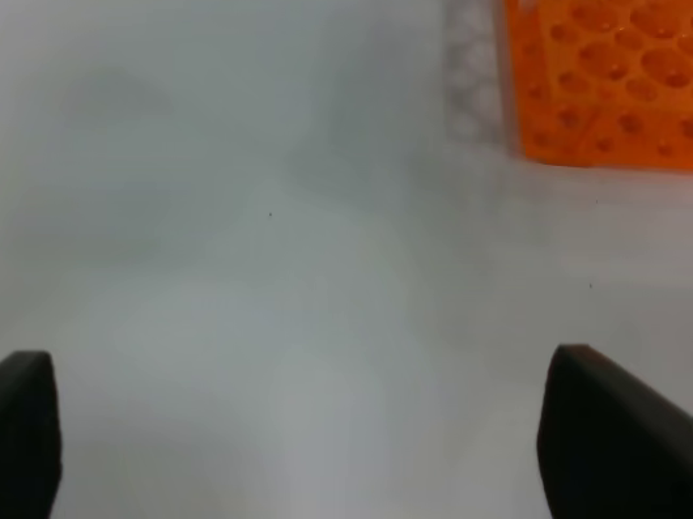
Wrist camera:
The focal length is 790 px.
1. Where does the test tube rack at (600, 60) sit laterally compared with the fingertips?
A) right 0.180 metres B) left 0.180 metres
A
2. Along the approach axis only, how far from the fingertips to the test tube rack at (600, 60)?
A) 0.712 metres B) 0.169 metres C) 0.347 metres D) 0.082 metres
C
